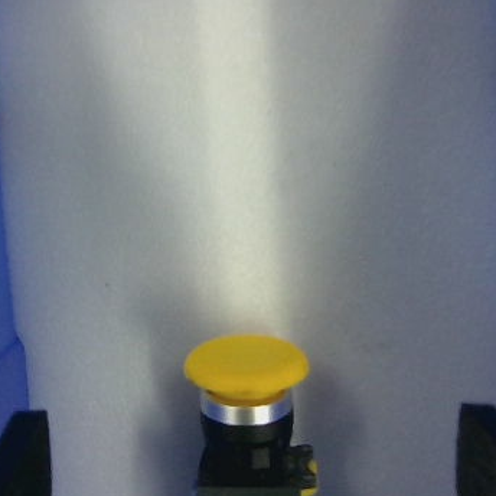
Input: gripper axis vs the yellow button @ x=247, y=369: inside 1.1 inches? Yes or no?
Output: Yes.
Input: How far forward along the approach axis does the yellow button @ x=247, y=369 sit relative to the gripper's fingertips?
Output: 7.0 centimetres along the approach axis.
